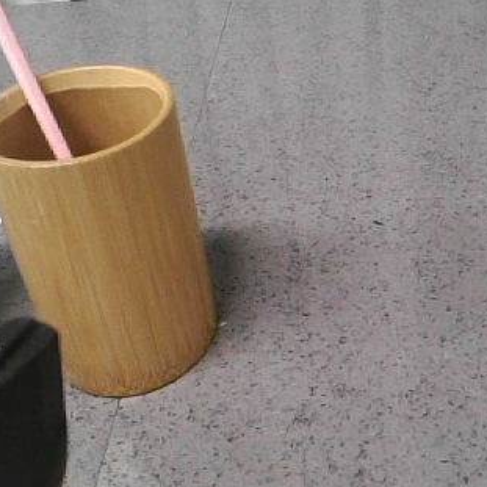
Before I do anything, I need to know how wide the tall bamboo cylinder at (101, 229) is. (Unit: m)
0.077 m

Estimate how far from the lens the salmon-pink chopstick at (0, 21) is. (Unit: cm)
32.8 cm

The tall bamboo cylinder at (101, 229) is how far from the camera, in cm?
30.1 cm

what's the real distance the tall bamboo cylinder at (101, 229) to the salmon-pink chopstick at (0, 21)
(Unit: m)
0.102 m

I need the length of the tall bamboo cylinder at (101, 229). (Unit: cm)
15.0 cm

